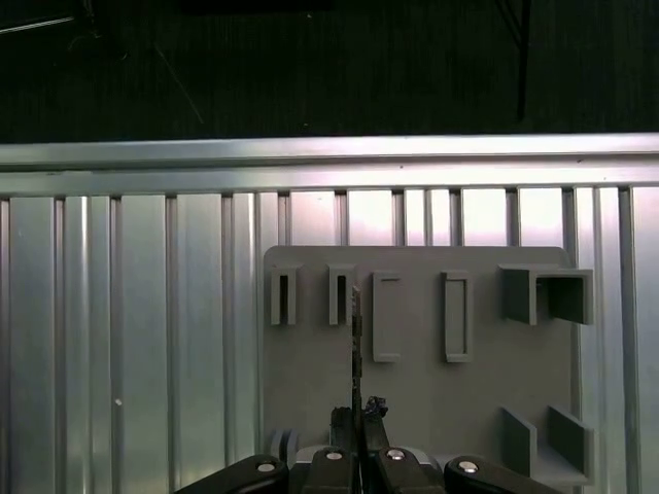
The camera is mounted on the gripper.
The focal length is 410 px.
### Let me know the depth of pixel (133, 28). In mm, please. Answer in JSON.
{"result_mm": 1105}

### Quick check: how far is pixel (432, 331) from pixel (394, 381) (mm)? Answer in JSON.
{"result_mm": 42}

### From the camera's point of view, is pixel (462, 71) or pixel (426, 365) farther away? Answer in JSON.
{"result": "pixel (462, 71)"}

### camera distance: pixel (27, 43) less than pixel (394, 381)? Answer in JSON.
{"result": false}

### Tell me which of pixel (432, 331) and pixel (259, 57) is more distant from the lens. Answer in JSON.
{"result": "pixel (259, 57)"}

### How far are pixel (259, 57) and pixel (133, 28) from each other (mm)? Answer in JSON.
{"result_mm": 360}

